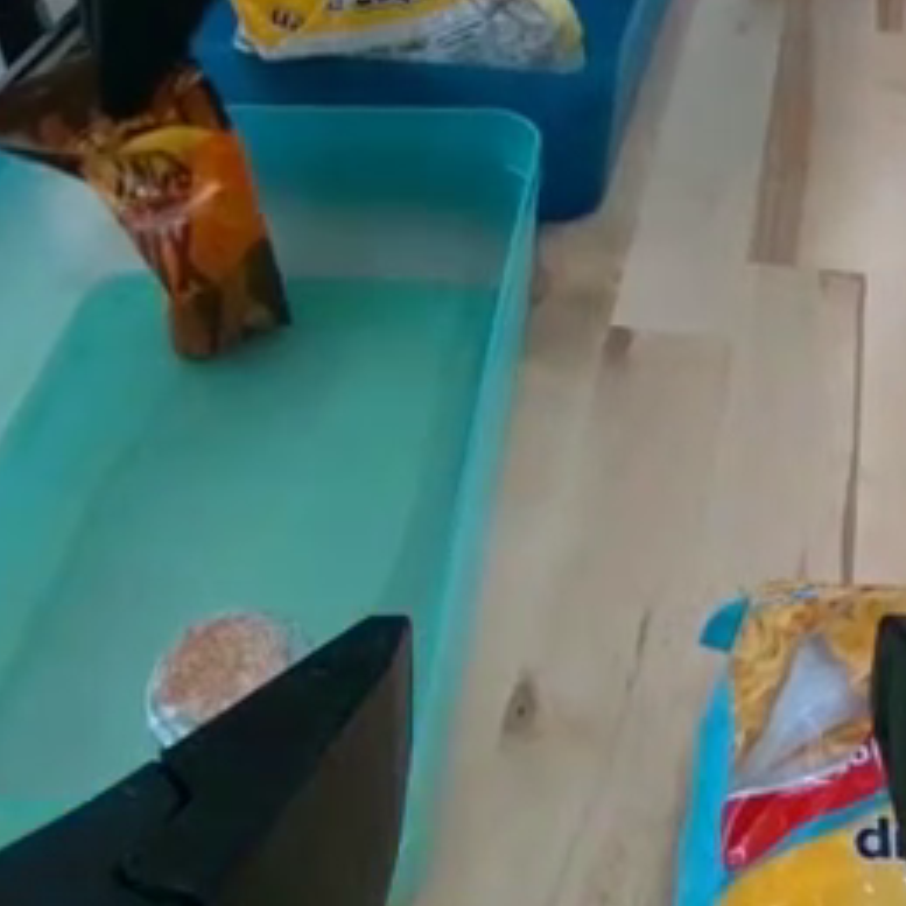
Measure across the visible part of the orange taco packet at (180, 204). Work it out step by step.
True size ≈ 10.6 cm
Edge pixels: (52, 72), (288, 315)
Apparent size = √((288 - 52)² + (315 - 72)²) = 339 px
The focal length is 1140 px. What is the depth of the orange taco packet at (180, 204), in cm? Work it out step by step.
Distance from the camera = focal length · true size / apparent size = 1140 · 10.6 / 339 = 35.6 cm
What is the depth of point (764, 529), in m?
0.339
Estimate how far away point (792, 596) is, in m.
0.265
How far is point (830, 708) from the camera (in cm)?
24.1
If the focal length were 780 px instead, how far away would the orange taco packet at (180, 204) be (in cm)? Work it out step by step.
Distance from the camera = focal length · true size / apparent size = 780 · 10.6 / 339 = 24.4 cm
